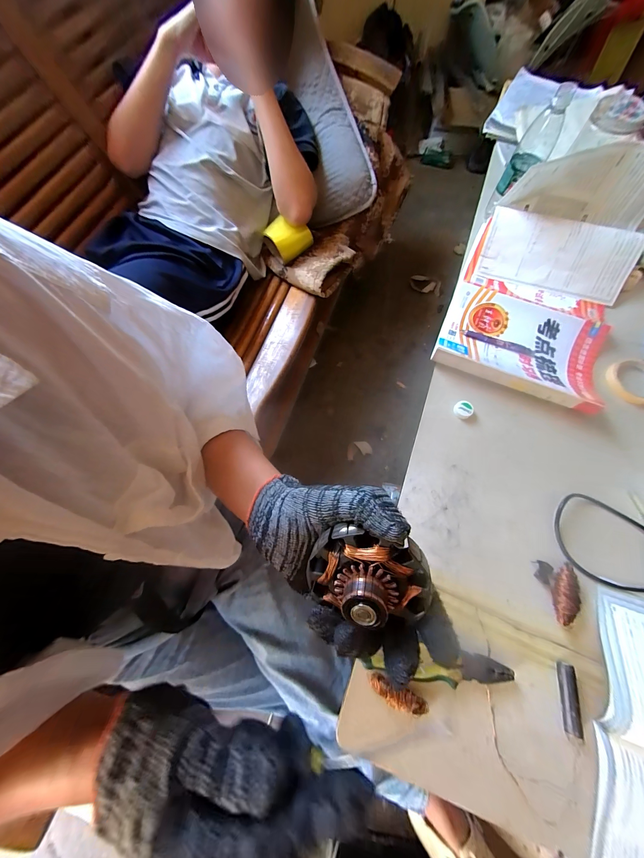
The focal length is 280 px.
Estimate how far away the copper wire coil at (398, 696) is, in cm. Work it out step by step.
Edge pixels: (370, 682), (428, 710)
Actual span ≈ 8.4 cm
Apparent span = √((428 - 370)² + (710 - 682)²) = 64 px
Distance = focal length × actual span / apparent span = 280 × 8.4 / 64 = 36.8 cm
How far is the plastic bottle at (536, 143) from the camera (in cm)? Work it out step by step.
Edge pixels: (565, 82), (487, 218)
Actual span ≈ 31.8 cm
Apparent span = √((565 - 487)² + (218 - 82)²) = 157 px
Distance = focal length × actual span / apparent span = 280 × 31.8 / 157 = 56.7 cm
